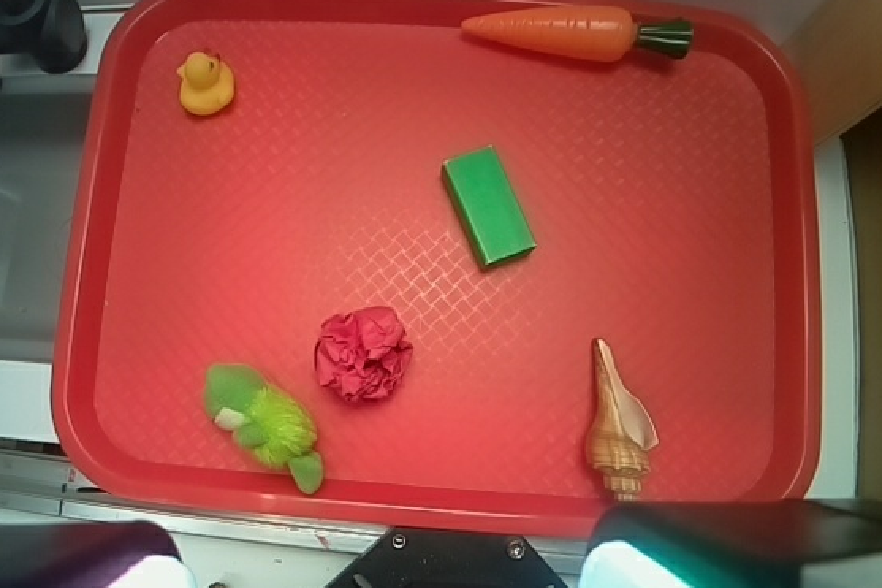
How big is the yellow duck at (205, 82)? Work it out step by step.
Real size: about 3.1 cm
Edges: (205, 54), (205, 114)
Size in the image = 114 - 54 = 60 px
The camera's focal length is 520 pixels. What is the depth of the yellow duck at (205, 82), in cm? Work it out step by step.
Distance = focal length * real size / size in the image = 520 * 3.1 / 60 = 26.9 cm
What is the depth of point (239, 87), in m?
0.30
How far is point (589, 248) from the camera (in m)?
0.28
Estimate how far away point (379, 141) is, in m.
0.30
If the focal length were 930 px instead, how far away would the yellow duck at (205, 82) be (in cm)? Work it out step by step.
Distance = focal length * real size / size in the image = 930 * 3.1 / 60 = 48.0 cm
